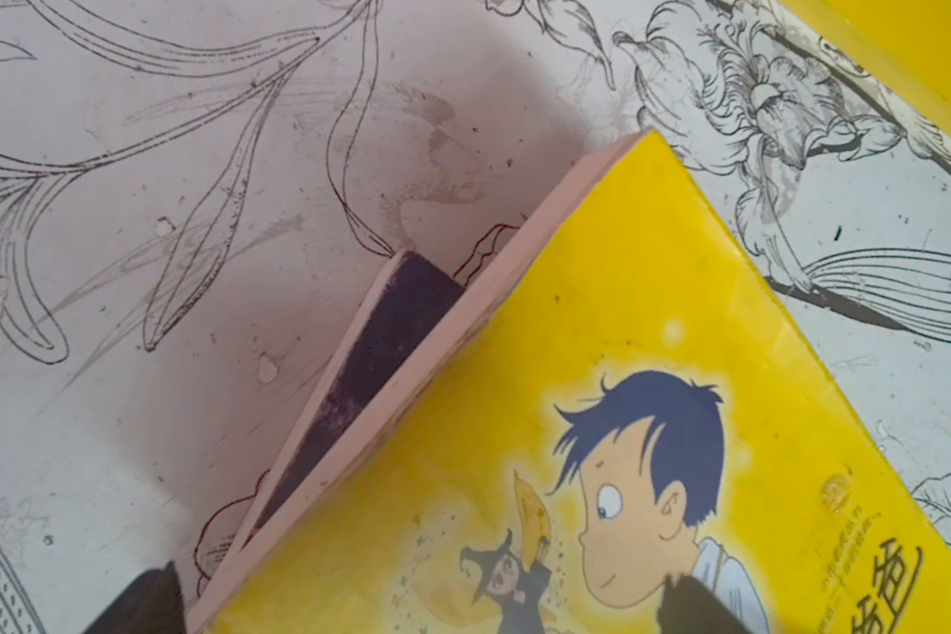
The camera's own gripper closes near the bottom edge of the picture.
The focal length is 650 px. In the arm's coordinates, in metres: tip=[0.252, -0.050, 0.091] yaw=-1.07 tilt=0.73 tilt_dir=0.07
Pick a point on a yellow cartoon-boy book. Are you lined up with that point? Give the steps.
Yellow cartoon-boy book: at (580, 479)
Spot straight below the gripper: (346, 555)
Offset right in the picture: about 0.054 m
Offset up in the picture: about 0.011 m
Picture right, in the arm's axes = (cos(yaw), sin(yaw)) = (cos(-1.07), sin(-1.07)) = (0.480, -0.877)
Picture up, in the arm's axes = (-sin(yaw), cos(yaw)) = (0.877, 0.480)
Move = offset right * picture right + offset up * picture up = 0.054 * (0.480, -0.877) + 0.011 * (0.877, 0.480) = (0.036, -0.042) m
New position = tip + move = (0.252, -0.050) + (0.036, -0.042) = (0.288, -0.092) m
Length of the move = sqrt(0.036^2 + (-0.042)^2) = 0.055 m
Lined up (within 0.02 m)? 0.055 >= 0.02, so no
